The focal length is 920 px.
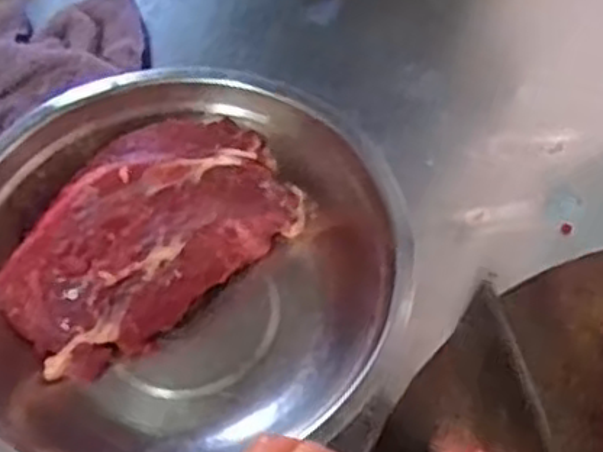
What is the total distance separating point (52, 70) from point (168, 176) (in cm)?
13.9

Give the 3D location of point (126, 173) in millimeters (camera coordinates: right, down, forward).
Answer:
(-103, -31, 545)

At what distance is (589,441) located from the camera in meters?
0.484

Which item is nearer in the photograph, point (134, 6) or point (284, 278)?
point (284, 278)

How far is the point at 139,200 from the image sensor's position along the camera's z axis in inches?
21.55

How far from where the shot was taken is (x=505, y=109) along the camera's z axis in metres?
0.906

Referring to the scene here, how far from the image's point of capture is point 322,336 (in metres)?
0.546

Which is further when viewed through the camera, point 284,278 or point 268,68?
point 268,68

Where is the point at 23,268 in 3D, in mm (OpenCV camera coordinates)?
(-160, 24, 536)

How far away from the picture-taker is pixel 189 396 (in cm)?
55.5

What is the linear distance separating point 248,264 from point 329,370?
0.289 feet

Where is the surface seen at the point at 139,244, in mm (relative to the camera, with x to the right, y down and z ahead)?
(-95, 10, 543)

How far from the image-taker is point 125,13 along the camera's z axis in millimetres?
693

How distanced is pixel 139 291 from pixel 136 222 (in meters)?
0.041

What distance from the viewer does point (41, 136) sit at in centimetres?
57.0

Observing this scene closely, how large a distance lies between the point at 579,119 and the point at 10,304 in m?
0.550

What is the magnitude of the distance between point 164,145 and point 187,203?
0.040 meters

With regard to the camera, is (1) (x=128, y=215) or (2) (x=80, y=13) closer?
(1) (x=128, y=215)

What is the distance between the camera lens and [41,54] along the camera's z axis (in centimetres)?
63.1

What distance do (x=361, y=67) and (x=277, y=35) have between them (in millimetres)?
69

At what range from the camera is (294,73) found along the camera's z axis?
26.60 inches
